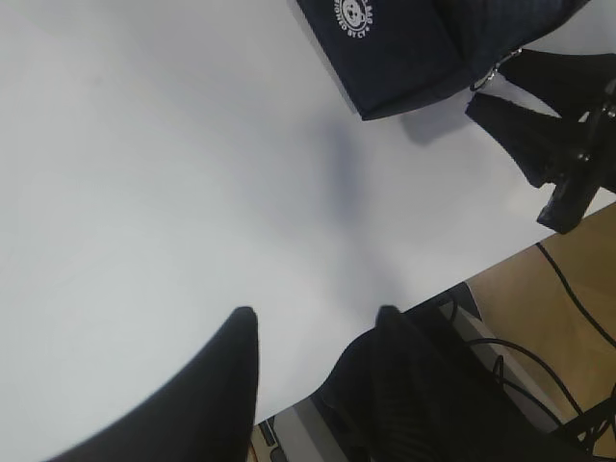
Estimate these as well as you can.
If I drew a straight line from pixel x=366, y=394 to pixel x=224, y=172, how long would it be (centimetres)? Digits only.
51.3
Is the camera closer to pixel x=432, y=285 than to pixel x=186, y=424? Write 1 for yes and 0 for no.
0
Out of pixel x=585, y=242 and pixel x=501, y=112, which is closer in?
pixel x=501, y=112
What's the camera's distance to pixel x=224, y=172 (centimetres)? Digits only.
39.4
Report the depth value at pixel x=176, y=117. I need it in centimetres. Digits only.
38.5
